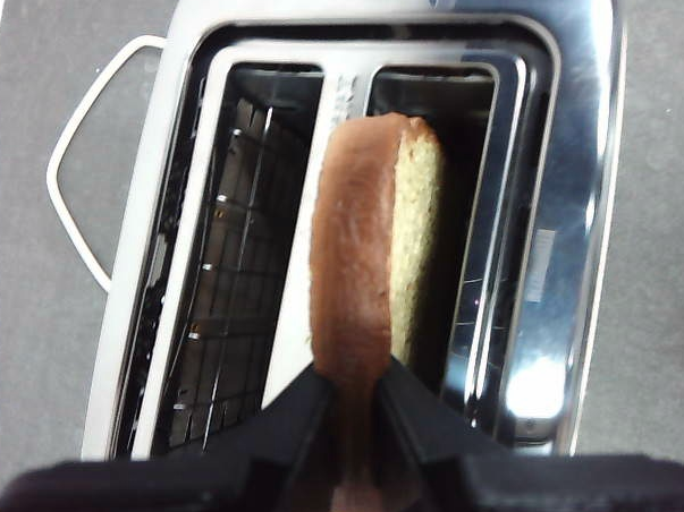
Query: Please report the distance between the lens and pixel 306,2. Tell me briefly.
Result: Depth: 17.0 cm.
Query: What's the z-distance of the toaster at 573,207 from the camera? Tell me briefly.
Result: Maybe 13.2 cm.
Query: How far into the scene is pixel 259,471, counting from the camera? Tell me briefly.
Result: That's 6.6 cm.
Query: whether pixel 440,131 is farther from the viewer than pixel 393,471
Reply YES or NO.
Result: YES
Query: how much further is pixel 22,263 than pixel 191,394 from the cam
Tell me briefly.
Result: Close to 28.5 cm.
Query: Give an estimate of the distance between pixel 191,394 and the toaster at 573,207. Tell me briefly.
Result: It's about 14.3 cm.
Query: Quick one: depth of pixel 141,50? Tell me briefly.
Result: 43.4 cm, roughly.
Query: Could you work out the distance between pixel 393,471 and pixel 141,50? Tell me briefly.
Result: That's roughly 43.4 cm.
